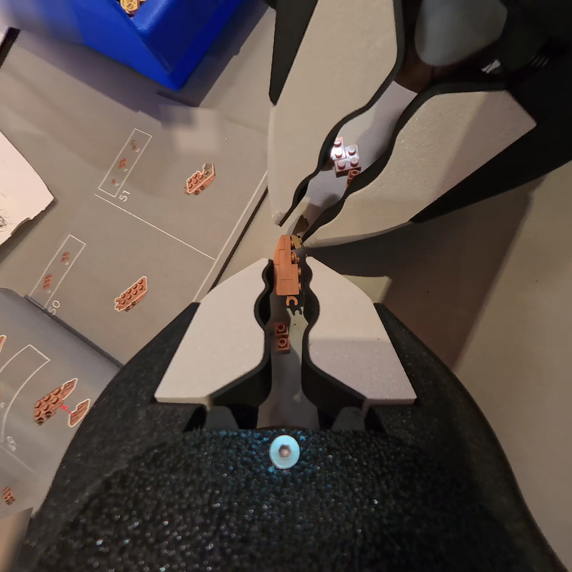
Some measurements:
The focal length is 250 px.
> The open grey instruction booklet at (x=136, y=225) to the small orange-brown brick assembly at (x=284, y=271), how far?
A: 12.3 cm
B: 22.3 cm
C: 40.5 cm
A
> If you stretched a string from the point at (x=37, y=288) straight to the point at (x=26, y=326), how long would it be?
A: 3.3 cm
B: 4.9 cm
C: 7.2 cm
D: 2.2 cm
B
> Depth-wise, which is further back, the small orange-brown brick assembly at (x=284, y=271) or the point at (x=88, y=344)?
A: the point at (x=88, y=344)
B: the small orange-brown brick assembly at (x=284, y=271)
A
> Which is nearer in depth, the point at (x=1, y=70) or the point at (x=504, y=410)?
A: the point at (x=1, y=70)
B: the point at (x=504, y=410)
B
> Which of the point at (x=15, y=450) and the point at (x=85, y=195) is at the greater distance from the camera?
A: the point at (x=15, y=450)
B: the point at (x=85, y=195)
B
